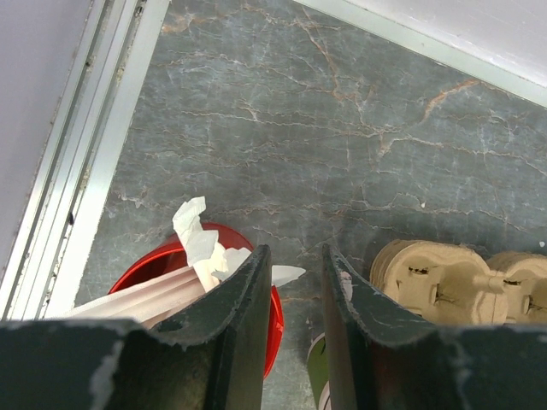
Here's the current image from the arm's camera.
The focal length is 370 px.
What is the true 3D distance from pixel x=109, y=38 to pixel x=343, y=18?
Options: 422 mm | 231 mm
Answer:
231 mm
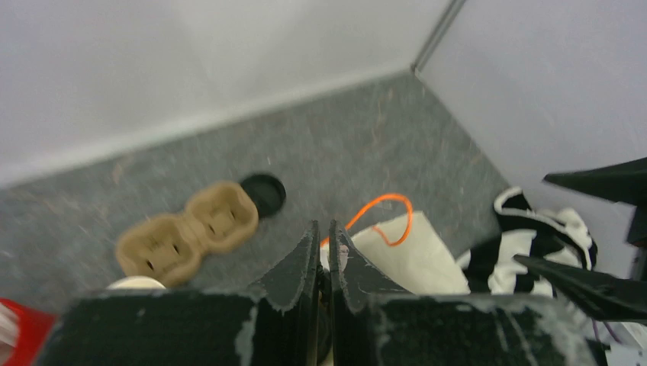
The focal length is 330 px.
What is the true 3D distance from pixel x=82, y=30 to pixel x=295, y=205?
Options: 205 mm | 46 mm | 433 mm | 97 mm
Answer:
433 mm
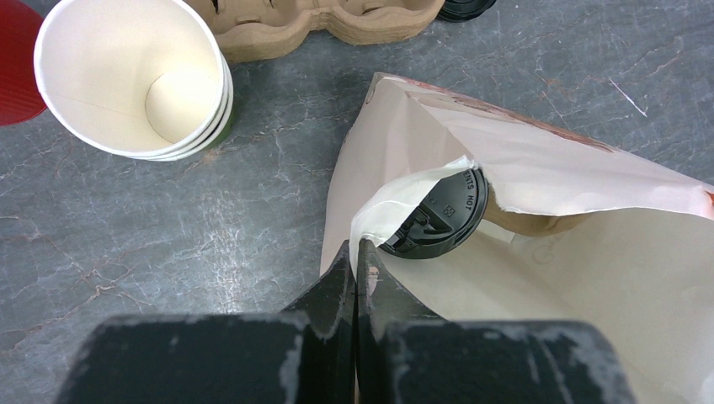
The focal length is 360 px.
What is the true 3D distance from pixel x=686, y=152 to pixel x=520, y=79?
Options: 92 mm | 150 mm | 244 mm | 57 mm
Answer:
244 mm
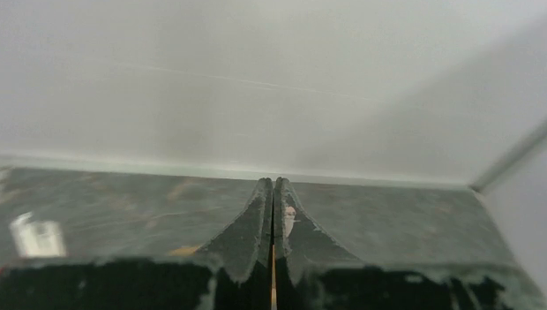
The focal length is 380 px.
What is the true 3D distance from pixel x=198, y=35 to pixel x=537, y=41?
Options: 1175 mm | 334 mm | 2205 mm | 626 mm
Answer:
626 mm
